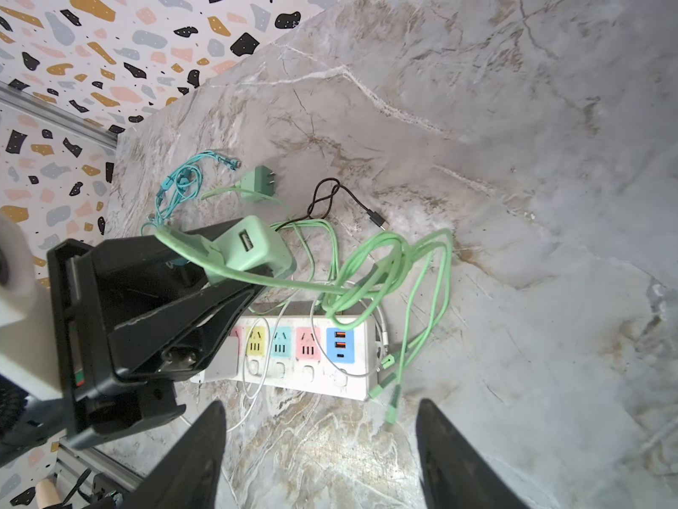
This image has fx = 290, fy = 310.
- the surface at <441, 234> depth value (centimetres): 30
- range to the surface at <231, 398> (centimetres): 41
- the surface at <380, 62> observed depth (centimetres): 38
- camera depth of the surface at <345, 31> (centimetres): 41
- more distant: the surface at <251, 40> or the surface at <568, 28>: surface at <251, 40>
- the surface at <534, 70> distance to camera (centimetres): 29
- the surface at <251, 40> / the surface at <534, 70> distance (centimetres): 47
